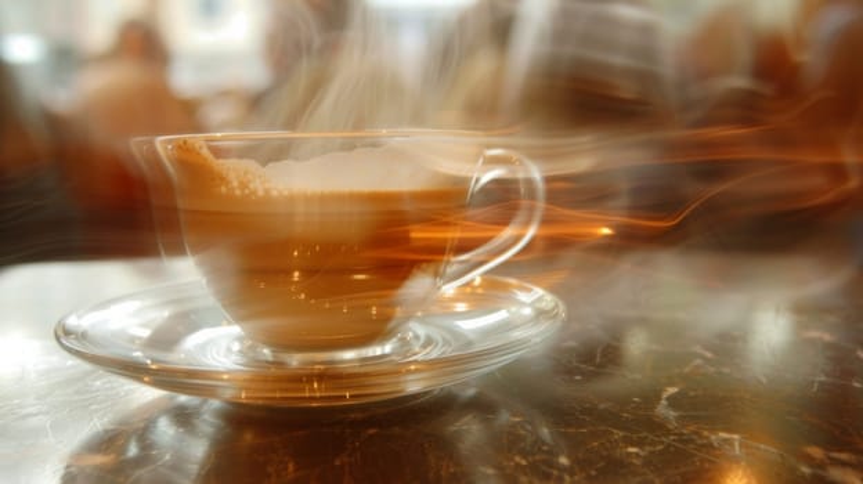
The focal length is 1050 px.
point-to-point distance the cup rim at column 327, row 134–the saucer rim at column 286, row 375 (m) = 0.076
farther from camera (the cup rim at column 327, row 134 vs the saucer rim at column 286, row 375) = cup rim
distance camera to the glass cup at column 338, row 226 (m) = 0.302
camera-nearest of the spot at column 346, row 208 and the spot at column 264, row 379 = spot at column 264, row 379
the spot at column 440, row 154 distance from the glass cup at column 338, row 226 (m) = 0.038
